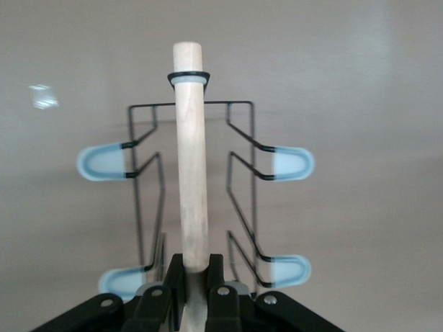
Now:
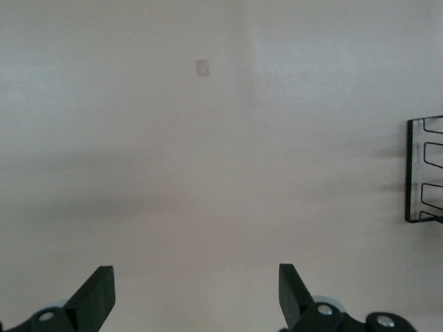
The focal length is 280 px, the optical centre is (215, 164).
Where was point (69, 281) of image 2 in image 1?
out of view
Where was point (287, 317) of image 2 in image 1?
on the gripper
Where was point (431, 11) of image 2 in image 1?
[340, 11]
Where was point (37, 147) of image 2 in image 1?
out of view
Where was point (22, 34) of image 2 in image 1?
out of view
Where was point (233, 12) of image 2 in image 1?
[76, 22]
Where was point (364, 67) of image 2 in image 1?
[261, 84]
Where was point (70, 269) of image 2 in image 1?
out of view
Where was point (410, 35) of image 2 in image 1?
[318, 41]
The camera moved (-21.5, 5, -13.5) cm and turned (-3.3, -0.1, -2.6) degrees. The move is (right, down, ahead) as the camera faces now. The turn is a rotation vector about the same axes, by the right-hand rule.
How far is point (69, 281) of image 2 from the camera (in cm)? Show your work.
Match in image 1: out of view, so can't triangulate
Estimated depth ≈ 58.5 cm
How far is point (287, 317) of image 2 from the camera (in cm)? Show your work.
Match in image 1: it moves with the camera, so can't triangulate
Estimated depth ≈ 12.8 cm
